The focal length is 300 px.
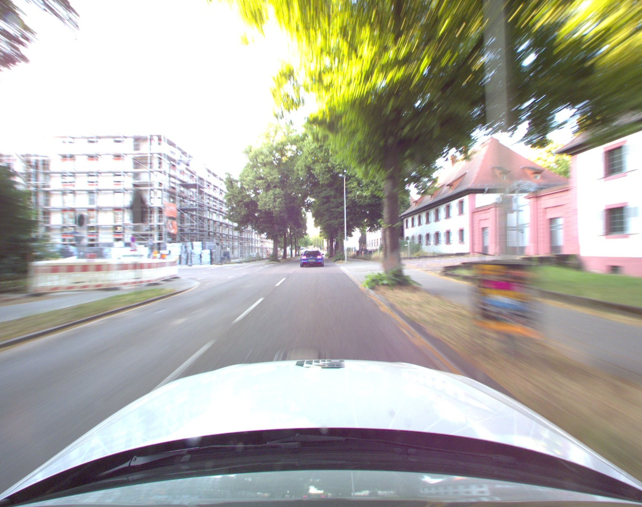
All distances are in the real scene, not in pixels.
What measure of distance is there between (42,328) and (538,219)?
25.5 meters

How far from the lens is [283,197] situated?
3294cm

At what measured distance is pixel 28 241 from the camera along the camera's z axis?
1219 cm

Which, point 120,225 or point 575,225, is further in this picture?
point 120,225

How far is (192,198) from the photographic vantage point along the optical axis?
135 feet

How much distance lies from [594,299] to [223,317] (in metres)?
8.10

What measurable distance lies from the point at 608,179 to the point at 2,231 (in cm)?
2613

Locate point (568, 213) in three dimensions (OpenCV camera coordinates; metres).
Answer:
(15.03, -2.43, 18.38)

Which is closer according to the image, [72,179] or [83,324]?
[83,324]

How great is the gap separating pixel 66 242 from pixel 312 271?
3288cm

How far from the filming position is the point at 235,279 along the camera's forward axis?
1543 centimetres

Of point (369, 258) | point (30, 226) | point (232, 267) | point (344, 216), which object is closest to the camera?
point (30, 226)

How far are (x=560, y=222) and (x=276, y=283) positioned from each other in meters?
19.5

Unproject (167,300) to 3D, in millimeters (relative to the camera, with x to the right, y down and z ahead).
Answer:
(-4820, 1438, 9301)

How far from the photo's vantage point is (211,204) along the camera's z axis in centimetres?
5181

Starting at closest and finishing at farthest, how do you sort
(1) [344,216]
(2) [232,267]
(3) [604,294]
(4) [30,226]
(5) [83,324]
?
(5) [83,324] → (3) [604,294] → (4) [30,226] → (2) [232,267] → (1) [344,216]

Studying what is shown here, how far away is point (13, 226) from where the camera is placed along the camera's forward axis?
1015cm

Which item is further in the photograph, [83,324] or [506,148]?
[83,324]

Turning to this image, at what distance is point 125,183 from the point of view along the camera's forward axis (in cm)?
3352

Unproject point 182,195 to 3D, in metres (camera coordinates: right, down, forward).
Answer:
(-18.03, -7.46, 38.24)

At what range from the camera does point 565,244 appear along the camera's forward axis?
61.4ft

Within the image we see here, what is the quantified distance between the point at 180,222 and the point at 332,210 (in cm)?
2160

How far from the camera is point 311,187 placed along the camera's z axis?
3767 cm
